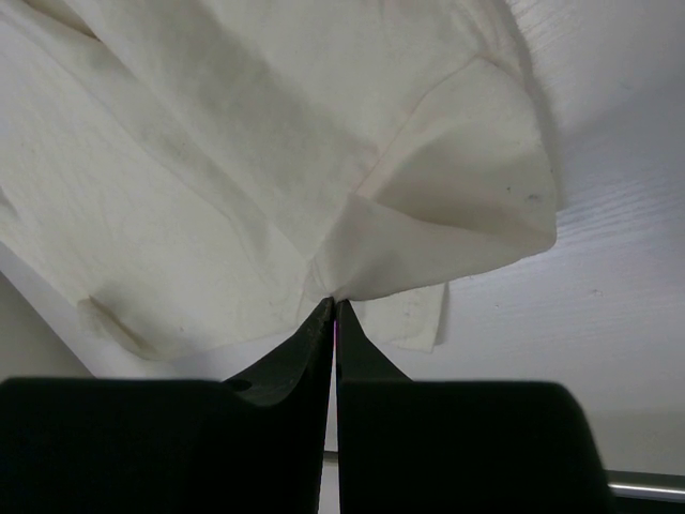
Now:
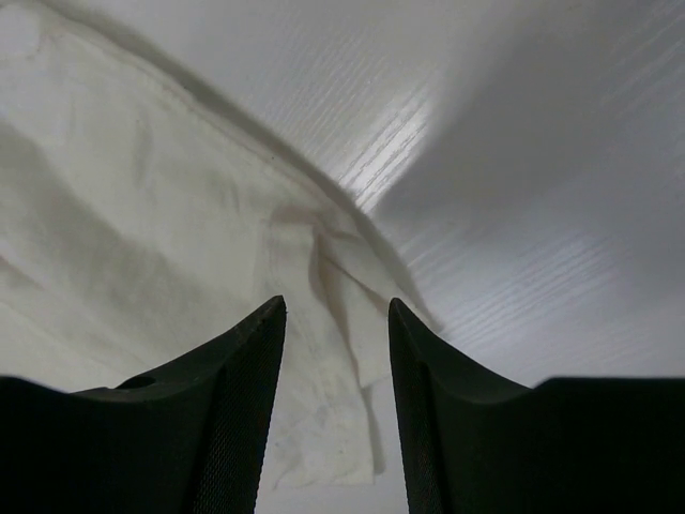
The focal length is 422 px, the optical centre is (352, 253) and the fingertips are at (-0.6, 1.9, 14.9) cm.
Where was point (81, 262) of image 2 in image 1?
[177, 50]
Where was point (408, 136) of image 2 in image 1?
out of view
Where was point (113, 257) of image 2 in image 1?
[212, 52]
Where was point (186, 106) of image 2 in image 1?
out of view
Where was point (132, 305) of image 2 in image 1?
[223, 112]
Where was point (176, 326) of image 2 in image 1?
[265, 145]
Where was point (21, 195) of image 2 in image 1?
out of view
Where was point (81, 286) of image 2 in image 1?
[174, 77]
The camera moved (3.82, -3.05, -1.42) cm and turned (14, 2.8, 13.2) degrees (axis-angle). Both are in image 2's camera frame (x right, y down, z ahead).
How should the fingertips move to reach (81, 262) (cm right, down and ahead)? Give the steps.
Same point in image 1: (177, 50)
Lens distortion: small
With the camera's turn undone = (177, 50) rotated by (-14, -2.8, -13.2) degrees = (137, 206)
Disparity in x = 137 - 81 = 56 px
Pixels from centre = 137 - 352 = -215 px
Depth = (focal length · move right - pixels from centre · move ahead) / disparity = (422 · 3.82 - (-215) · (-1.42)) / 56 = (1612.04 - 305.3) / 56 = 1306.74 / 56 = 23.3 cm
Right of the camera ≈ -15.2 cm
Down from the camera ≈ 0.5 cm
Offset = (right, down, depth) - fingertips = (-15.2, 0.5, 23.3) - (-0.6, 1.9, 14.9) = (-14.6, -1.4, 8.4) cm
Between the fingers? no
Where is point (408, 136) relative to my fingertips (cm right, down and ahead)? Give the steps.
Same point in image 1: out of view, so can't triangulate
Depth ≈ 15.9 cm
Right of the camera = (x - centre x) · depth / focal length = (408 - 352) · 15.9 / 422 = 2.1 cm
Down from the camera = (y - centre y) · depth / focal length = (136 - 253) · 15.9 / 422 = -4.4 cm
Offset = (right, down, depth) - fingertips = (2.1, -4.4, 15.9) - (-0.6, 1.9, 14.9) = (2.7, -6.3, 1.0) cm
Between the fingers? no
